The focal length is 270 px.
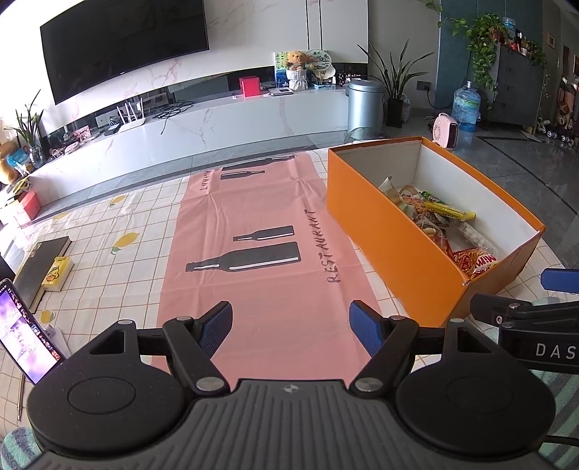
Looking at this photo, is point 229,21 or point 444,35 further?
point 444,35

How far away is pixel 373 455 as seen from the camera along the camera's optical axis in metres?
0.04

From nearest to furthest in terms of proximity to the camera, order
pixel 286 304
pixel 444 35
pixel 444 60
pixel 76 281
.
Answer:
pixel 286 304
pixel 76 281
pixel 444 35
pixel 444 60

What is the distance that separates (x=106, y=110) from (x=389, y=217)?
6.864 feet

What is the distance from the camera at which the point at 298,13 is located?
136.9cm

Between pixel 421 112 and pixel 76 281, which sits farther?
pixel 421 112

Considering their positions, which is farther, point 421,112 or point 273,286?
point 421,112

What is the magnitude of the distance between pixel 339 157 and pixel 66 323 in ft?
1.75

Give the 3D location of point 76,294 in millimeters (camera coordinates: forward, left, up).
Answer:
(359, 374, -91)

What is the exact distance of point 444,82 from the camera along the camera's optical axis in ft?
6.28

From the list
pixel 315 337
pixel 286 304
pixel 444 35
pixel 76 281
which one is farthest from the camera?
pixel 444 35

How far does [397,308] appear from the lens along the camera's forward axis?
1.057ft

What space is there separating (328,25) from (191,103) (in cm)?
115.3

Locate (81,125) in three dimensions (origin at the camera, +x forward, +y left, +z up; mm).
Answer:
(1472, 1603, 907)

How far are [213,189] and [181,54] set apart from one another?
1.45 m

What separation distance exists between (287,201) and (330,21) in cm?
182.3

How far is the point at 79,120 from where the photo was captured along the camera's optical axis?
144.4 cm

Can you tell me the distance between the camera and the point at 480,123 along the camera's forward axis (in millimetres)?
1995

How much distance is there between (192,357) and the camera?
7.2 cm

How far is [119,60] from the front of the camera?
119.4 centimetres

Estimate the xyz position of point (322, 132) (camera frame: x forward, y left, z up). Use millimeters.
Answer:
(1812, -239, 786)

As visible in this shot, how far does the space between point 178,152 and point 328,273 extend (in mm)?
1631

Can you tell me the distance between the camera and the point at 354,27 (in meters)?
1.50
